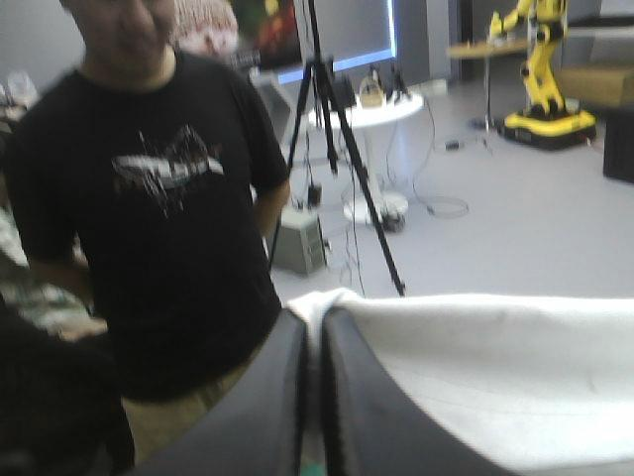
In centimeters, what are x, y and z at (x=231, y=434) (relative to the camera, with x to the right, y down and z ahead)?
(-1.1, 3.0, 6.7)

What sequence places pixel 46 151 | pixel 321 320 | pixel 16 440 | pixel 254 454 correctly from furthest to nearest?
pixel 16 440 > pixel 46 151 > pixel 321 320 > pixel 254 454

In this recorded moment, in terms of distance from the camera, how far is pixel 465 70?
202.32 inches

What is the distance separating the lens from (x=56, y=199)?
2.226ft

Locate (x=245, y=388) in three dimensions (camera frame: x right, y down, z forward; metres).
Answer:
(-0.011, 0.029, 0.081)

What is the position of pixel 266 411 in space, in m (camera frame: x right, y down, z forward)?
(-0.007, 0.030, 0.074)

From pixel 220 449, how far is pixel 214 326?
80.2 centimetres

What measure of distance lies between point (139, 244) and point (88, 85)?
22.7cm

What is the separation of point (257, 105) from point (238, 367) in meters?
0.47

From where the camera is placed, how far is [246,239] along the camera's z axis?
0.82m

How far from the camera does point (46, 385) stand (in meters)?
1.39

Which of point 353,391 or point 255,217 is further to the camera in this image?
point 255,217

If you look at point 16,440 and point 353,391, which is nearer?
point 353,391

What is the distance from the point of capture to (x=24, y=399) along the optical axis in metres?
1.37

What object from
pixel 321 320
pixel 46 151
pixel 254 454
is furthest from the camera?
pixel 46 151

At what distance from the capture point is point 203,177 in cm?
72.9

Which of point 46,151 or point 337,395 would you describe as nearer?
point 337,395

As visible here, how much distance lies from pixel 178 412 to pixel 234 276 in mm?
281

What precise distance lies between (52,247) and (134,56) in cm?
32.0

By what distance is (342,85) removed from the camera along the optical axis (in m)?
1.62

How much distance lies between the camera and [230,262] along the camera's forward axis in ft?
2.63

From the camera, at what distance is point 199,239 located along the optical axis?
754mm

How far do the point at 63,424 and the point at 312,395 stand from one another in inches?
63.35
